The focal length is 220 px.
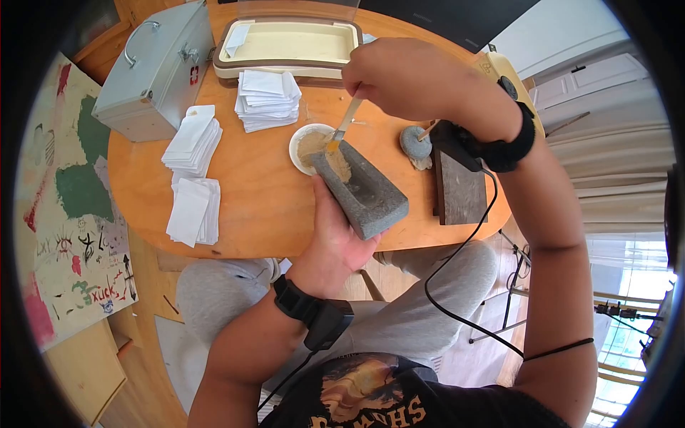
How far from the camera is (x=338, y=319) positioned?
211 millimetres

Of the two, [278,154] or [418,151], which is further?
[418,151]

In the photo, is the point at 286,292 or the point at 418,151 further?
the point at 418,151

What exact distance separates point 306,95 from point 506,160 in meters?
0.37

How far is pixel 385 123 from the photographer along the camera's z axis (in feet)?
1.36

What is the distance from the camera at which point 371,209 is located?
0.23 meters

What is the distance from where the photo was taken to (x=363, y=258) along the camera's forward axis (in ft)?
0.90

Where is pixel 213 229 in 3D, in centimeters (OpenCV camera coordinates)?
(-21.3, 1.5, 29.6)

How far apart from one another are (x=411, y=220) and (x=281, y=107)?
32.1 cm

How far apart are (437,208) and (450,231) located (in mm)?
74

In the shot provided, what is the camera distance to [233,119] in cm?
33.1

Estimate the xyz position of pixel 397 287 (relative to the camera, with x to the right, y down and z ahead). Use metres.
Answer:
(0.282, 0.392, 1.208)

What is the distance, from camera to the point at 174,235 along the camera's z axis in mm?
259

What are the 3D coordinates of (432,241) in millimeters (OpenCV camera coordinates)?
(179, 46, 445)

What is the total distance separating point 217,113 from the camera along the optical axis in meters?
0.32

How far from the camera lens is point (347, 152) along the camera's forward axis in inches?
11.69

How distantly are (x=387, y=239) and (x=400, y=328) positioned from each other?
8.58 inches

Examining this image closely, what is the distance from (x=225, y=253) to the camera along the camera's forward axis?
0.33 meters

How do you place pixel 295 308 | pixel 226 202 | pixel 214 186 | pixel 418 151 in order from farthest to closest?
pixel 418 151 > pixel 226 202 > pixel 214 186 > pixel 295 308

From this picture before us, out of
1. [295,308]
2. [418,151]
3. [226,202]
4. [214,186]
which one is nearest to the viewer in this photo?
[295,308]

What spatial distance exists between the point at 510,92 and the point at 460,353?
1.82 meters

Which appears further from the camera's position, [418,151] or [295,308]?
[418,151]

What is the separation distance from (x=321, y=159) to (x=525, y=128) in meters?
0.26
